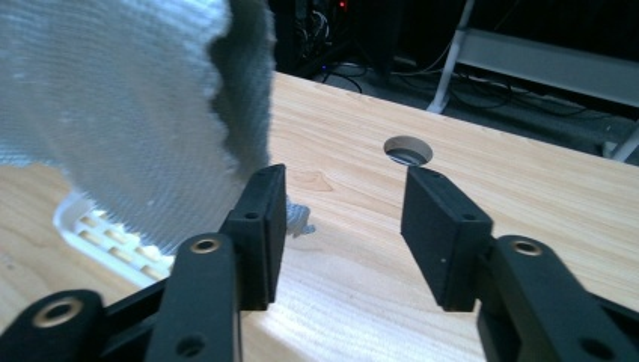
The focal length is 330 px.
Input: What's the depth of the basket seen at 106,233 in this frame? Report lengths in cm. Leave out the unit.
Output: 23.4
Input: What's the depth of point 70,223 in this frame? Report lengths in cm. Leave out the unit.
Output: 23.5
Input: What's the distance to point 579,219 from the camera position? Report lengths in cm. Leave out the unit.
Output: 27.0
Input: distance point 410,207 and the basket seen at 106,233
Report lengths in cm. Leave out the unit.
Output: 22.7
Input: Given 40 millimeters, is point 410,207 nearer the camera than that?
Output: No.
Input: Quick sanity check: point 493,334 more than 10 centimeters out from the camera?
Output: No.
